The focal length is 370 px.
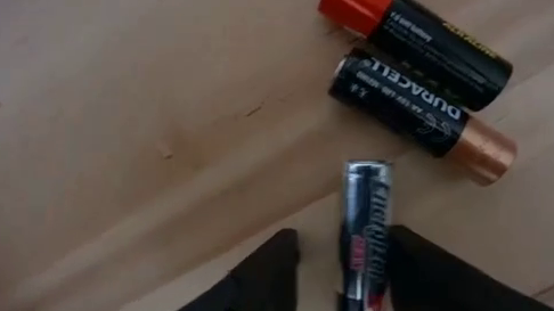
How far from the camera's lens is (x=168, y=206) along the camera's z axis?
0.351 ft

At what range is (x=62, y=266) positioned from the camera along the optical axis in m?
0.11

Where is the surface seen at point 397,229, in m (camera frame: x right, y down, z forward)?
(0.033, 0.020, 0.097)

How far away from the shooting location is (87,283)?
0.370ft

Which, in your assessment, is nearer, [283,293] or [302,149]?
[283,293]

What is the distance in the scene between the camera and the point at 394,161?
9.8 centimetres

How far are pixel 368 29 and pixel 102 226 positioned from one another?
9.1cm

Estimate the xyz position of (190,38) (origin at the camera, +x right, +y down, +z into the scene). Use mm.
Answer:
(-22, -31, 101)

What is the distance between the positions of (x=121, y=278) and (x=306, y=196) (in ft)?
0.20

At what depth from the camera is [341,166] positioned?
3.93 inches

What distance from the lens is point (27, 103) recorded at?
10.9cm

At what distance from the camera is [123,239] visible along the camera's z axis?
0.11m

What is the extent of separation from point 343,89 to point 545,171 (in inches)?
2.35

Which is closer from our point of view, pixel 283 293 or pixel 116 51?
pixel 283 293

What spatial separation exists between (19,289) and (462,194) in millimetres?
134

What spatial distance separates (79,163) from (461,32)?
0.351ft

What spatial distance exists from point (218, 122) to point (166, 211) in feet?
0.10

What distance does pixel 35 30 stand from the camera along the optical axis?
0.348 ft

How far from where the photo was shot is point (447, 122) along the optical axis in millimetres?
84

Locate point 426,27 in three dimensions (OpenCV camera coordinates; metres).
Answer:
(0.034, -0.029, 0.084)

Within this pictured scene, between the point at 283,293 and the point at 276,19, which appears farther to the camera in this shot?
the point at 276,19
